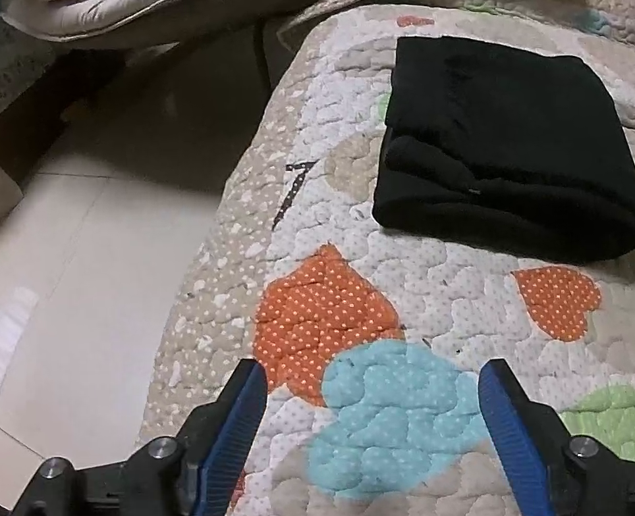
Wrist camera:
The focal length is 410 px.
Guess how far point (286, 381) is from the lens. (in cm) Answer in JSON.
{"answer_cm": 20.7}
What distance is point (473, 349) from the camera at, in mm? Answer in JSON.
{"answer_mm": 204}
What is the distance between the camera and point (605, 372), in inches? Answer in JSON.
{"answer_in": 7.3}
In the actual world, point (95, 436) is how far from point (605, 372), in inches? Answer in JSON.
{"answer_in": 26.1}
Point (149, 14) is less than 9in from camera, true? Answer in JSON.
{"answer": false}
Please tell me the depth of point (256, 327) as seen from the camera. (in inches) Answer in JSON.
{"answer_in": 9.2}
